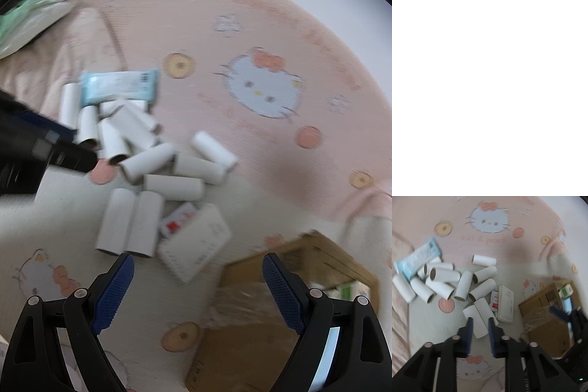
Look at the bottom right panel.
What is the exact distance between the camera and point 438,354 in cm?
6.0

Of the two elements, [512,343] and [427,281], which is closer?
[512,343]

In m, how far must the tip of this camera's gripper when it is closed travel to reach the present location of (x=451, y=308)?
0.202

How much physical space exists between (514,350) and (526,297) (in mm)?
402

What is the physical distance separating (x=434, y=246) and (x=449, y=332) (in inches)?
11.99

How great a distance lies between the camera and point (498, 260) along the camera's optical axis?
1.493 feet

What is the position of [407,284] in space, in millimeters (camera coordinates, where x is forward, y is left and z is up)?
(211, 266, 34)

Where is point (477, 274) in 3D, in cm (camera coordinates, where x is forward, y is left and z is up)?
(32.9, 4.4, 7.0)

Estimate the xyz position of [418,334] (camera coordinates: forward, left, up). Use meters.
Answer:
(0.216, 0.230, -0.131)

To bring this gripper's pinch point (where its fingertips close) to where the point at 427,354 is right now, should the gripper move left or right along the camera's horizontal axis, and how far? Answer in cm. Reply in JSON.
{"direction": "left", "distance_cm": 3.7}

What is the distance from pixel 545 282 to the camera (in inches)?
21.08

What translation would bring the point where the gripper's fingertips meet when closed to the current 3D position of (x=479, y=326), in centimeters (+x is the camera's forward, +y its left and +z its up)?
(14.4, 2.0, -6.2)

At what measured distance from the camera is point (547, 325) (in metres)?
0.254

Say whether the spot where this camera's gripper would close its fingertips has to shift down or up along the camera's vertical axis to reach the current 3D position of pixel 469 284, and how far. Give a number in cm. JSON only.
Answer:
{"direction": "up", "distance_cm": 7.0}

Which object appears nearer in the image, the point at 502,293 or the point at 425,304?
the point at 425,304

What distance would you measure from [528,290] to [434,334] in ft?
1.499

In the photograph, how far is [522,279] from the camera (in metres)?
0.467

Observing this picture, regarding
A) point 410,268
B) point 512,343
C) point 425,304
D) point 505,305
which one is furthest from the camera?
point 505,305

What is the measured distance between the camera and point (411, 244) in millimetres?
204

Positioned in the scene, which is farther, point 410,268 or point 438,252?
point 438,252

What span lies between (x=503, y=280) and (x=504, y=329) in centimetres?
21.1

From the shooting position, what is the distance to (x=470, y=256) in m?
0.384

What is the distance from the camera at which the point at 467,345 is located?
2.82 inches

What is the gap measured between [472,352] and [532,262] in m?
0.605

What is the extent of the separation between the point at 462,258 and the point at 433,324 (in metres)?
0.287

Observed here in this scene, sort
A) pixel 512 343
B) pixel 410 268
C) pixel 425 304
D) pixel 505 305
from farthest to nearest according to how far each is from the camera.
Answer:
pixel 505 305
pixel 425 304
pixel 410 268
pixel 512 343

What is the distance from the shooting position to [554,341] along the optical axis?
0.223 meters
